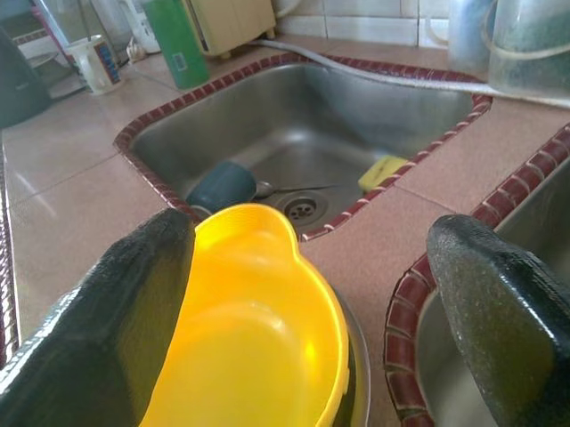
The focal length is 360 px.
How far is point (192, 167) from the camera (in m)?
0.617
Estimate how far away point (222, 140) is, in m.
0.634
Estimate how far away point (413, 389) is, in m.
0.175
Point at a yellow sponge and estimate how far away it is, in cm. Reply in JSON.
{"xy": [386, 165], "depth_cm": 52.0}
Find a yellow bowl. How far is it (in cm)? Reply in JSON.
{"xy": [258, 355], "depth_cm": 16.7}
